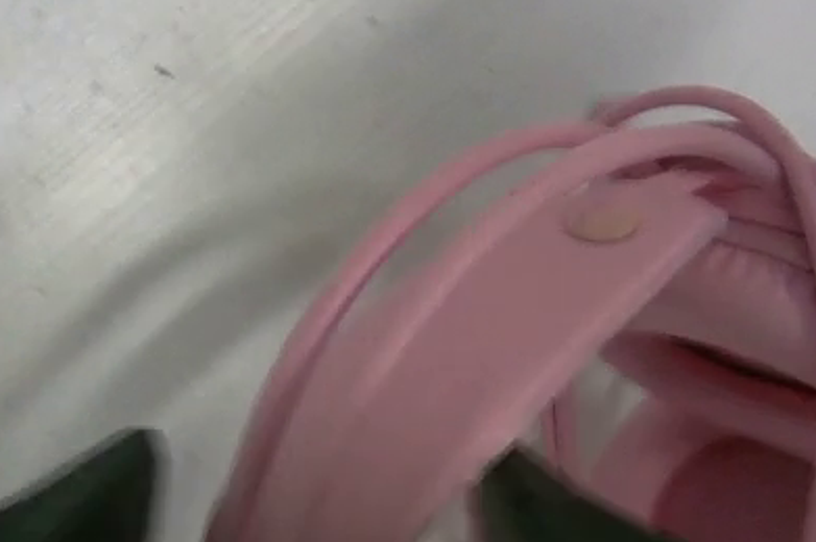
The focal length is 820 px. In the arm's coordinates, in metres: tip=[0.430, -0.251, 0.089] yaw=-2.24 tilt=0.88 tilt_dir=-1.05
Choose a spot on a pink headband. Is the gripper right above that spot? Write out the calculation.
Pink headband: at (506, 294)
Spot straight below the gripper: (195, 391)
Gap right in the image ~ 0.007 m
Gap up in the image ~ 0.028 m
Image right, in the arm's axes = (cos(yaw), sin(yaw)) = (cos(-2.24), sin(-2.24)) = (-0.620, -0.784)
Image up, in the arm's axes = (-sin(yaw), cos(yaw)) = (0.784, -0.620)
Move = gap right * image right + gap up * image up = 0.007 * (-0.620, -0.784) + 0.028 * (0.784, -0.620) = (0.018, -0.023) m
Goal = tip + move = (0.430, -0.251) + (0.018, -0.023) = (0.448, -0.274) m
Length of the move = sqrt(0.018**2 + (-0.023)**2) = 0.029 m
Lined up (within 0.02 m)? 0.029 >= 0.02, so no
